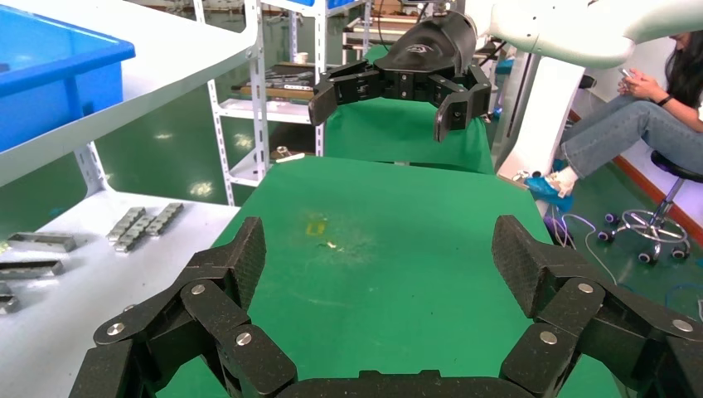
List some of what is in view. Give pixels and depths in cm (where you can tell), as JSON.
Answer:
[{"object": "table", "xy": [390, 274], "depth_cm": 56.7}, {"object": "seated person", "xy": [638, 107]}]

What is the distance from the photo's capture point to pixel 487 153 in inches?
49.35

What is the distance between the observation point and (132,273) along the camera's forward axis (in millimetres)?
676

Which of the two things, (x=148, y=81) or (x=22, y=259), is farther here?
(x=22, y=259)

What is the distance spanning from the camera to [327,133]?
133.2 centimetres

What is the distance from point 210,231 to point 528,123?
1546 mm

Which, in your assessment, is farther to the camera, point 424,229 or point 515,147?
point 515,147

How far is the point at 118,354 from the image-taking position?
0.09 metres

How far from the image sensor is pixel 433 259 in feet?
1.97

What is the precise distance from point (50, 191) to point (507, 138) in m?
2.61

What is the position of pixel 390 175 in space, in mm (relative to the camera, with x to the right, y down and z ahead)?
(86, -64, 824)

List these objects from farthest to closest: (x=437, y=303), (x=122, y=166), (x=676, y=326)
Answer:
(x=122, y=166) > (x=437, y=303) > (x=676, y=326)

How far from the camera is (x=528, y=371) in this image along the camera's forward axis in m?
0.08

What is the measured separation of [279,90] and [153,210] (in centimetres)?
84.4

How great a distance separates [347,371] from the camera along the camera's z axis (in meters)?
0.43

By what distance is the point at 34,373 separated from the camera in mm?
504

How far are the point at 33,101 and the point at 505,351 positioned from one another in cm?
56.1

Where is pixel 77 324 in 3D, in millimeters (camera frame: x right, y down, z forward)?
(-442, 195, 574)
